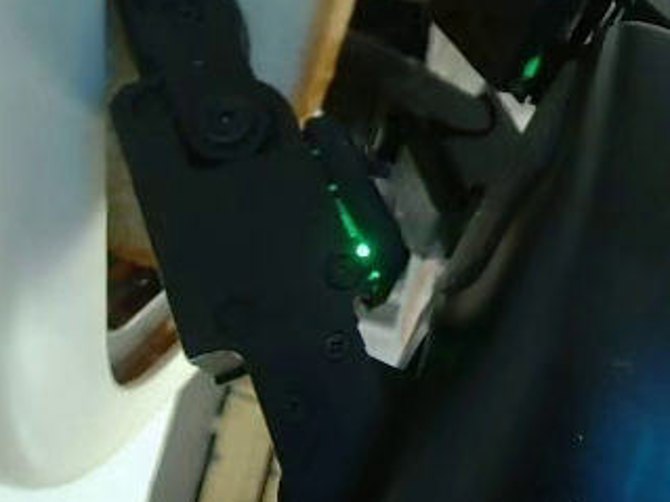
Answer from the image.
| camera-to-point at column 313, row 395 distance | 7 centimetres |
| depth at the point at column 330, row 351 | 7 centimetres |
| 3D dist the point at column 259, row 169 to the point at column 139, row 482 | 61 centimetres |
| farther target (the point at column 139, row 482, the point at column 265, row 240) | the point at column 139, row 482 |
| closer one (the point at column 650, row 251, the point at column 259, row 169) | the point at column 650, row 251 |
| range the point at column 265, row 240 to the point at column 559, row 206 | 3 centimetres |
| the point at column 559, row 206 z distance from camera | 6 centimetres |
